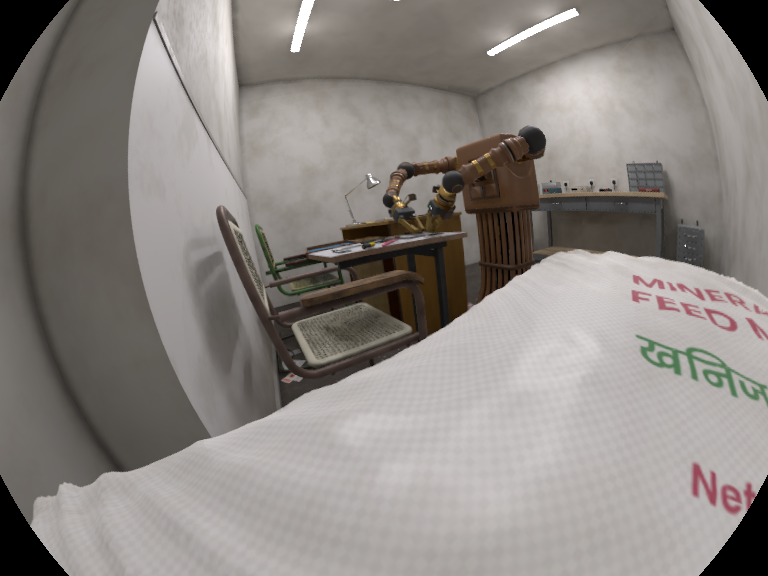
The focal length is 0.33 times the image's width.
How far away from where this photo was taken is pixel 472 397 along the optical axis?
0.103 metres

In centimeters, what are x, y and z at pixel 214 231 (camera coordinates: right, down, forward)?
(-58.6, -19.5, 74.1)

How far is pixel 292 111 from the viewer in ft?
7.186

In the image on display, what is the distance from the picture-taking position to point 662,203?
126.6 cm

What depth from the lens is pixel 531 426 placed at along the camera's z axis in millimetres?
80

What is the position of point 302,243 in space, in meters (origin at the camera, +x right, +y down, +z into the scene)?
(-0.842, -0.459, 2.540)

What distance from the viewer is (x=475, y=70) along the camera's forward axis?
2.248m

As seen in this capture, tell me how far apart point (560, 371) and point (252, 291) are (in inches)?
21.72

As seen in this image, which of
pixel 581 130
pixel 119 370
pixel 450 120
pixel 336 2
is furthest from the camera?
pixel 450 120

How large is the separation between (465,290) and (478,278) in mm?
1163

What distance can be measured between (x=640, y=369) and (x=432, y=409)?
0.115 meters

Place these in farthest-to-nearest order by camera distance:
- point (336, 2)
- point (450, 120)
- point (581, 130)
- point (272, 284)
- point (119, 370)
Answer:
point (450, 120) → point (581, 130) → point (336, 2) → point (272, 284) → point (119, 370)

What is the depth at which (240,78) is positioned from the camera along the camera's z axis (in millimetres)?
1725

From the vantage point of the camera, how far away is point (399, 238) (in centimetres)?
90.3

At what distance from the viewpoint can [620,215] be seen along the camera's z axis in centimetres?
182.5

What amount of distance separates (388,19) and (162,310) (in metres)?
2.570

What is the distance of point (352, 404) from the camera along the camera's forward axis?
12.0cm

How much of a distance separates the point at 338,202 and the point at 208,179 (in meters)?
1.982

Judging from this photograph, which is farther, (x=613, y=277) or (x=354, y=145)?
(x=354, y=145)

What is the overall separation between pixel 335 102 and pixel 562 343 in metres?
3.151

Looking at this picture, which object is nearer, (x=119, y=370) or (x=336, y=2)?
(x=119, y=370)

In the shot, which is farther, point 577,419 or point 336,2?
point 336,2

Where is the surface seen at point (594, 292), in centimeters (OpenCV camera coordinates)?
(19.1, 0.4, 17.9)
